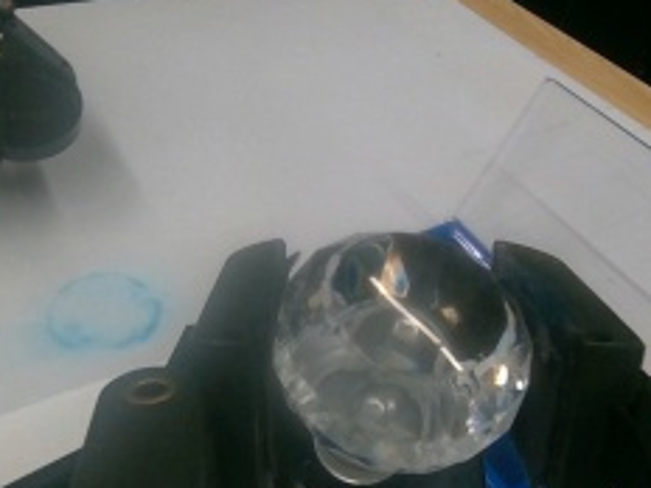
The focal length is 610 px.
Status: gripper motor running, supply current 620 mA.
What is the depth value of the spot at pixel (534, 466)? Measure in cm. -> 8.3
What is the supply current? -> 620 mA
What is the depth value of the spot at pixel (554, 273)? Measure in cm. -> 9.2
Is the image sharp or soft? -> Soft and slightly blurry
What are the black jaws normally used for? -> They are used to grip and hold objects.
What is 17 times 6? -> 102
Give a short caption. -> A clear faceted object sits between black gripper jaws above a white surface with a blue ring mark.
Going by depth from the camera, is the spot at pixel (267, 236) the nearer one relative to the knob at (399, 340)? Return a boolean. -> false
